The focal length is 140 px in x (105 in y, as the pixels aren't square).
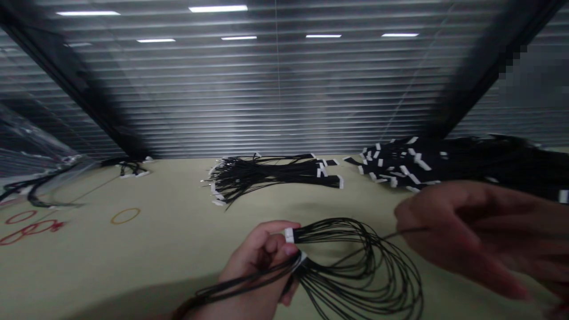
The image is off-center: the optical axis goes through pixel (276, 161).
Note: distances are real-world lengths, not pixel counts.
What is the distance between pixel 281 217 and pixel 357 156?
376mm

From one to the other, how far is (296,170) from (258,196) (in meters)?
0.139

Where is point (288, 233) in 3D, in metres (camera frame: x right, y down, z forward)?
(0.013, 0.104, 0.153)

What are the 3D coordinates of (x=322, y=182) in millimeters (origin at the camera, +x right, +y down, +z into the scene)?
(116, 70, 357)

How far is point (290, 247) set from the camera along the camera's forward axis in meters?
0.142

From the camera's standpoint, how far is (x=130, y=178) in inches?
15.63

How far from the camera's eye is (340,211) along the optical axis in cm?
27.8

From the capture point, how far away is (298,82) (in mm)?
561

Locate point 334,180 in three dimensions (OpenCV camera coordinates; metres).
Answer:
(0.147, 0.064, 0.360)

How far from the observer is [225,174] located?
39.5 cm

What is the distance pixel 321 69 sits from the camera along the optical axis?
1.790ft

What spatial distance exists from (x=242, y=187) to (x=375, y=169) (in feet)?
1.160

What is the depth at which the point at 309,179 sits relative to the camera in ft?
1.197

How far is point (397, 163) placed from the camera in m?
0.369

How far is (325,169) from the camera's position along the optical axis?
0.417 m

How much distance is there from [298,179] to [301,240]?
0.222m
